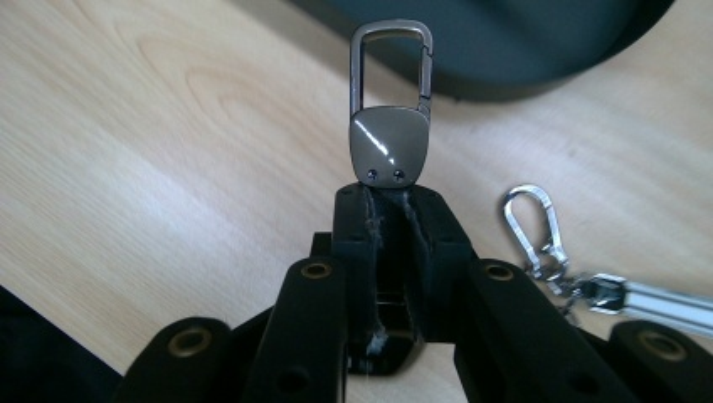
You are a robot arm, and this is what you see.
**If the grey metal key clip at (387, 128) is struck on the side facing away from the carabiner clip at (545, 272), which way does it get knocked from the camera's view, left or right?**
Right

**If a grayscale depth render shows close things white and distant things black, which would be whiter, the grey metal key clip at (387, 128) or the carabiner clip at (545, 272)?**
The grey metal key clip

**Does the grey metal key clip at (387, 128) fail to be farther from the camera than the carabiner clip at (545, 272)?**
Yes

